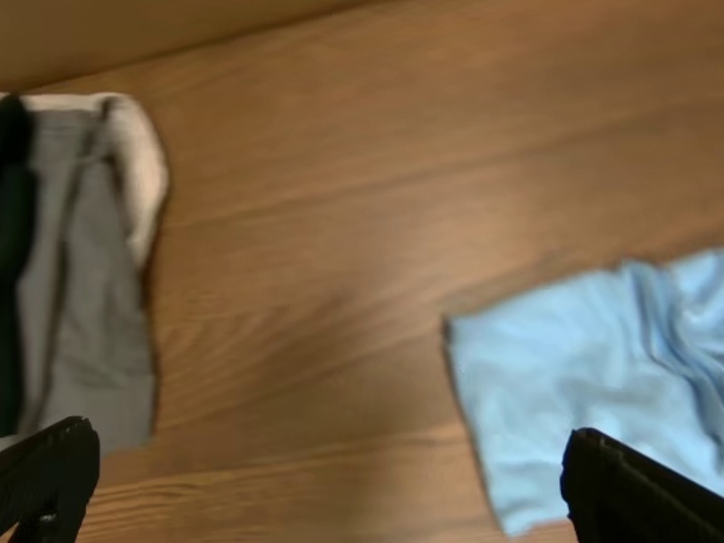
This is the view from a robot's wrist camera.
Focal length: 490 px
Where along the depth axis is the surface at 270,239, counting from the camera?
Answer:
42.4 centimetres
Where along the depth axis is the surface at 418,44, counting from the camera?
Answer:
44.0 centimetres
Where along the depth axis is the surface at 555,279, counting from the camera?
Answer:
41.0 centimetres
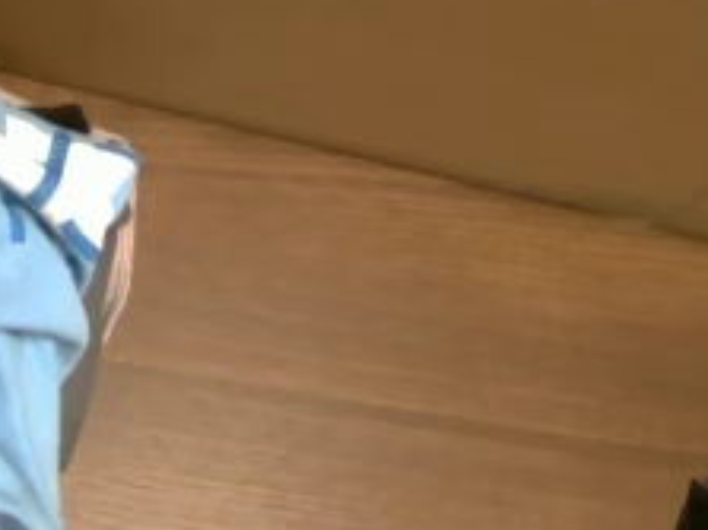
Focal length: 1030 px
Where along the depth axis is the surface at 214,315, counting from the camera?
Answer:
59.8 centimetres
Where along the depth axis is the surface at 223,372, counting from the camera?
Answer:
58.7 centimetres
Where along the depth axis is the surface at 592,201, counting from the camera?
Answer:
75.6 centimetres
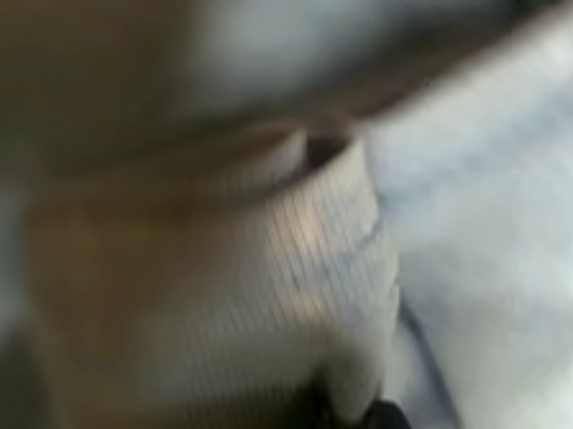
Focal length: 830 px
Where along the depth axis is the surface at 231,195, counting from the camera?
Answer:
11.6 centimetres
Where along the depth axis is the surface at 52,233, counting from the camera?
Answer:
13.4 centimetres
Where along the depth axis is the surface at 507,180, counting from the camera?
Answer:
13.3 centimetres
